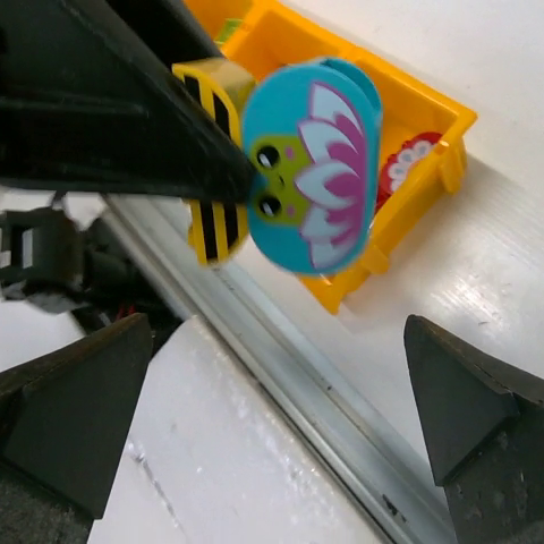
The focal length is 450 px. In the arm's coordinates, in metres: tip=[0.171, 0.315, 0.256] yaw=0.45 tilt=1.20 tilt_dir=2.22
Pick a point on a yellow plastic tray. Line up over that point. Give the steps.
Yellow plastic tray: pixel (274, 36)
Where the gripper would land: (421, 368)
Error right in the image ≈ -0.103 m
Error up in the image ≈ 0.312 m
Image right, in the arm's axes = (cos(yaw), sin(yaw)) = (cos(0.45), sin(0.45)) = (0.900, 0.435)
Image up, in the arm's axes = (-sin(yaw), cos(yaw)) = (-0.435, 0.900)
Move = error right × image right + error up × image up = -0.103 × (0.900, 0.435) + 0.312 × (-0.435, 0.900) = (-0.228, 0.236) m
Target = tip + move = (0.171, 0.315) + (-0.228, 0.236) = (-0.057, 0.551) m
Distance to move = √((-0.228)² + 0.236²) = 0.328 m
Lined up before the move (within 0.02 m)? 0.328 ≥ 0.02, so no
